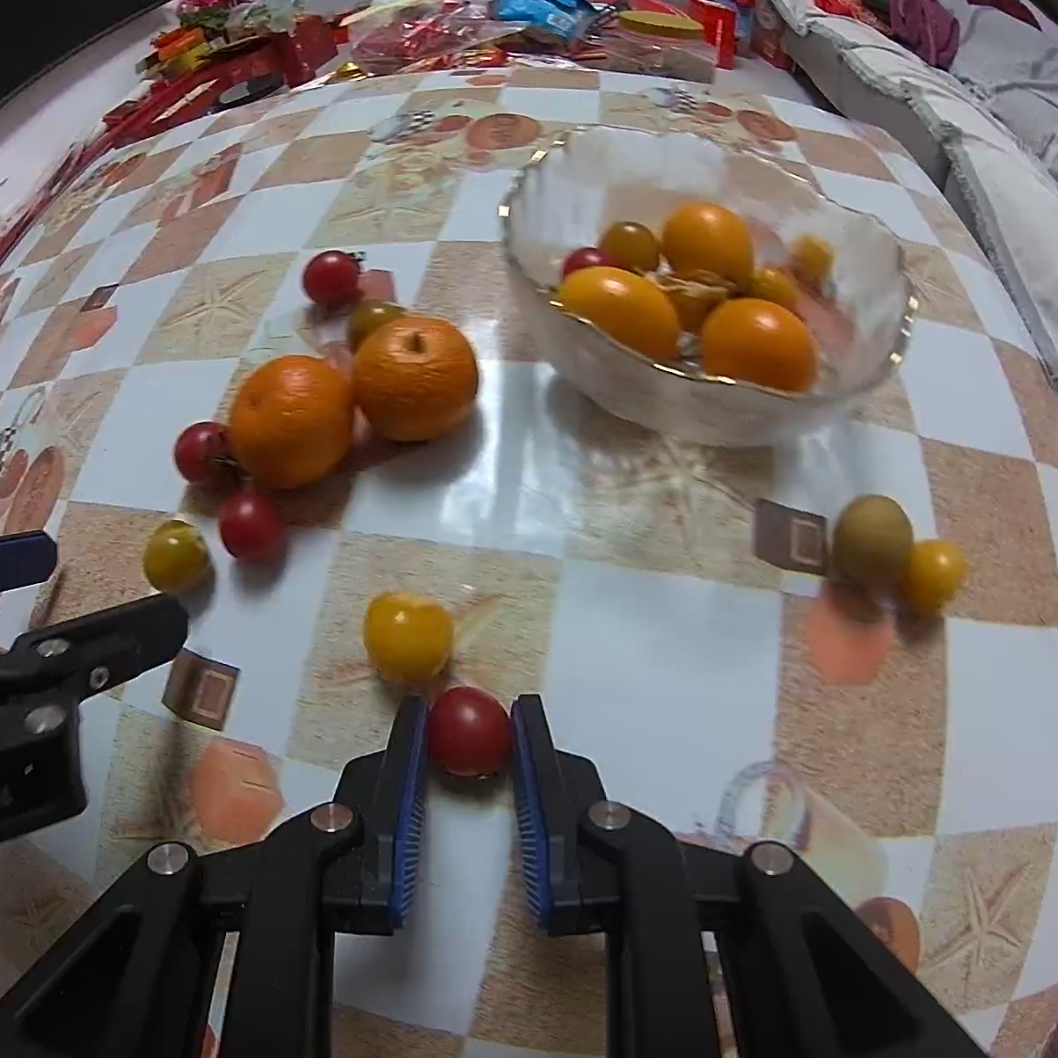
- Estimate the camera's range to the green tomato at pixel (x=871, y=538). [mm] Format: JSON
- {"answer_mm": 111}
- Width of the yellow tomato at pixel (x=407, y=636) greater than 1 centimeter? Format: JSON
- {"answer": true}
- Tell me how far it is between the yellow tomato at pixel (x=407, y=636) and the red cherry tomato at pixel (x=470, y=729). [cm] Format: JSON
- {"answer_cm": 2.5}
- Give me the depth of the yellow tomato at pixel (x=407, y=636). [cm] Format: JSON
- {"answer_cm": 12.2}
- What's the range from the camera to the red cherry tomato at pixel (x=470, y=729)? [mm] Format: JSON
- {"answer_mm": 114}
